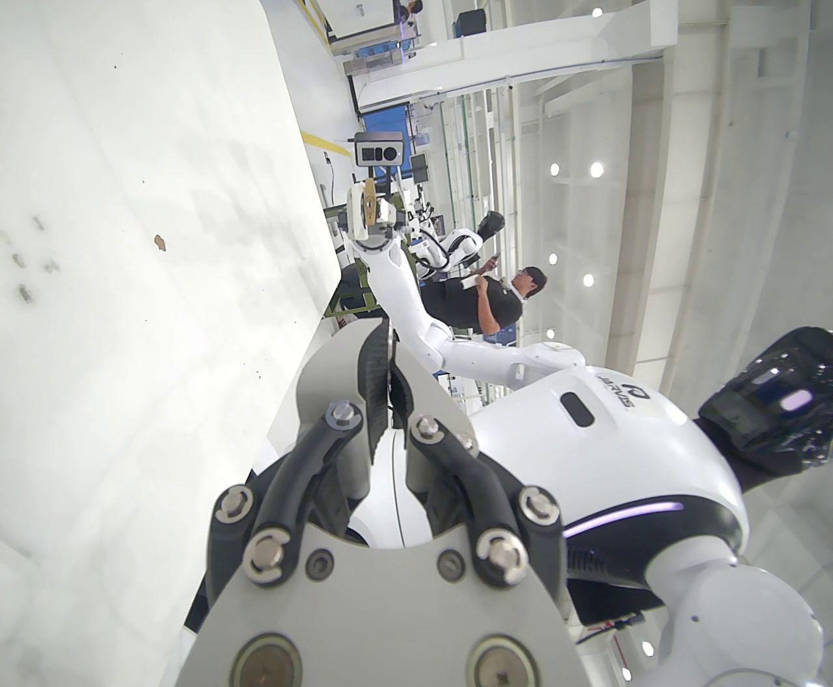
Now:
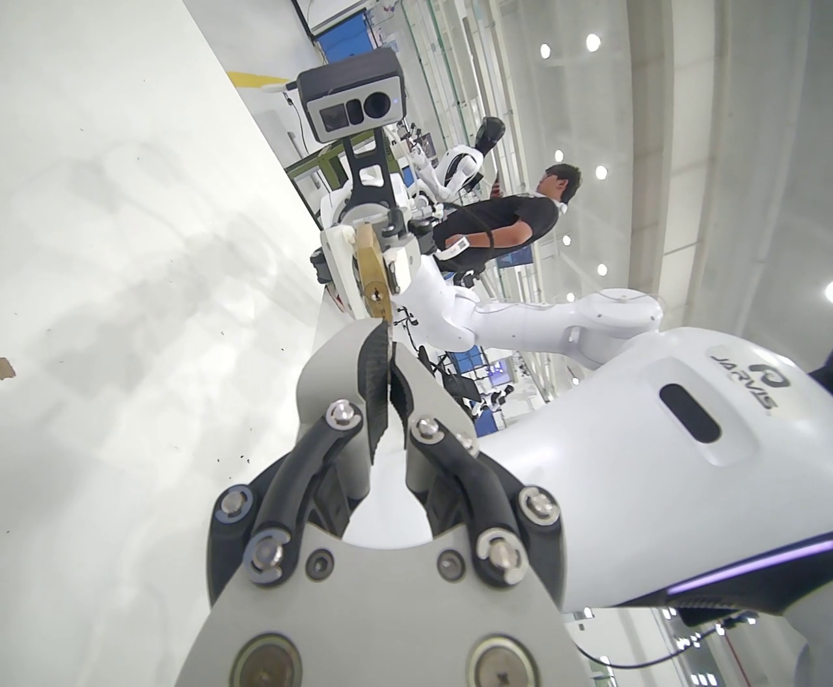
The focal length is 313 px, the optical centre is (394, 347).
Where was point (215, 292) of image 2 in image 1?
[263, 262]
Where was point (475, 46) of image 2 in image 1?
[495, 153]
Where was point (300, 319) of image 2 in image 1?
[309, 309]
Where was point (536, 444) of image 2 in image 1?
hidden
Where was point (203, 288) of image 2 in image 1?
[257, 256]
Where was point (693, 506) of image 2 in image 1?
[567, 467]
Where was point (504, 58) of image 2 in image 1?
[519, 169]
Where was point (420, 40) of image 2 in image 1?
[450, 138]
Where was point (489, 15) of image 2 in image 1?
[511, 131]
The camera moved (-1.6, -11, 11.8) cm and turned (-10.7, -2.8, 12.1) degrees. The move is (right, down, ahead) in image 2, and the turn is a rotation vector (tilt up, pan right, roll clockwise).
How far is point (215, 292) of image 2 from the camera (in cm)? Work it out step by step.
In image 1: (263, 262)
Lens distortion: small
With the camera's turn undone = (263, 262) rotated by (10.7, 2.8, -12.1) degrees = (251, 228)
Disparity in y = 228 - 292 = -64 px
Pixels from centre = 228 - 347 = -119 px
Depth = (focal length * move down - pixels from centre * move ahead) / disparity = (313 * (-11) - (-119) * 11.8) / (-64) = (-3443 - (-1404.2)) / (-64) = -2038.8 / (-64) = 31.9 cm
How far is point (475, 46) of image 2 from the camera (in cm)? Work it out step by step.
In image 1: (495, 153)
Lens distortion: too large to triangulate
Estimated depth: about 414.0 cm
